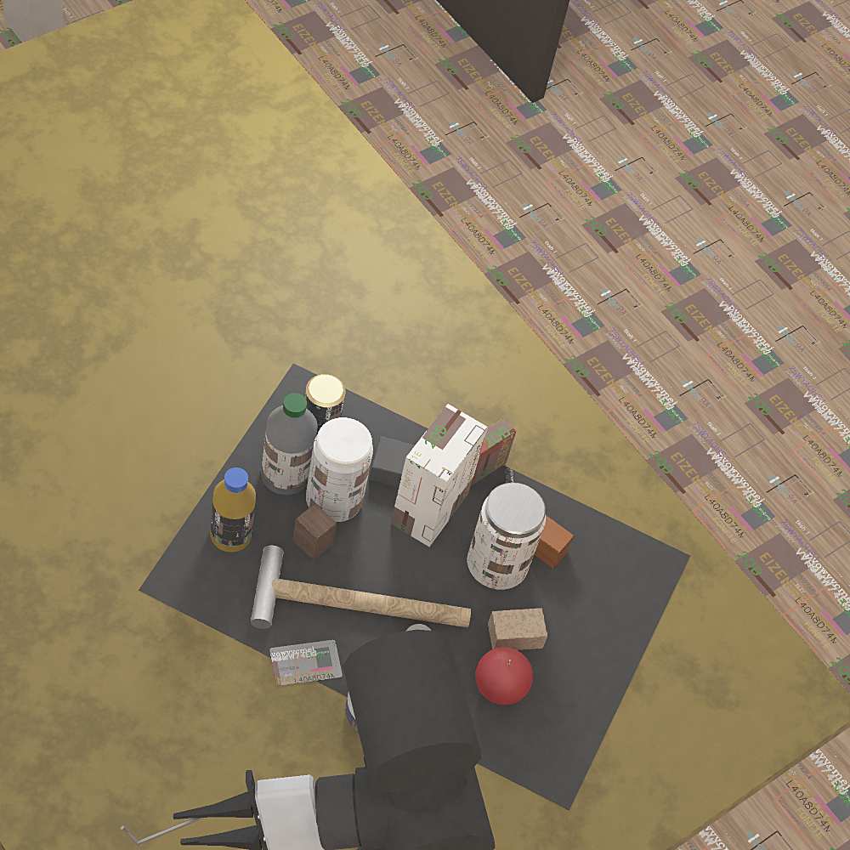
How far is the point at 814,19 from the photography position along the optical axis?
4.302 metres

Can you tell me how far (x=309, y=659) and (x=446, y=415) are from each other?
361 millimetres

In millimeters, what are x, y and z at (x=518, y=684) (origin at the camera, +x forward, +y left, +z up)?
(2366, -117, -327)

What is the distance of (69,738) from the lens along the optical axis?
7.576 feet

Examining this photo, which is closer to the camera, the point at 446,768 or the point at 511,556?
the point at 446,768

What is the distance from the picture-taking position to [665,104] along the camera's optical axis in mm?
4086

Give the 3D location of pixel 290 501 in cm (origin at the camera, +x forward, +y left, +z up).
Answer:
(253.9, 18.2, -10.3)

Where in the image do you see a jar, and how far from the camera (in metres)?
(507, 535), 2.393 metres

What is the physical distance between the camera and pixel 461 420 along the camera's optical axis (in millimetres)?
2445

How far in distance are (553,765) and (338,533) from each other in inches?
16.72

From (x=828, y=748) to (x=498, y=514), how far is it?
115.4 cm

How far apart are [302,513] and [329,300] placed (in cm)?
40.6

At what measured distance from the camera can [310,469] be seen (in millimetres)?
2476

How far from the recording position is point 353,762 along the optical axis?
234.2cm

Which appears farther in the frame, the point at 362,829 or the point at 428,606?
the point at 428,606

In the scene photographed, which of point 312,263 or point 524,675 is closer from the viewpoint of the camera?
point 524,675

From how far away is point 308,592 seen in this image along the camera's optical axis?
2.437m

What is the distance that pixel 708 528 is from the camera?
3489 mm
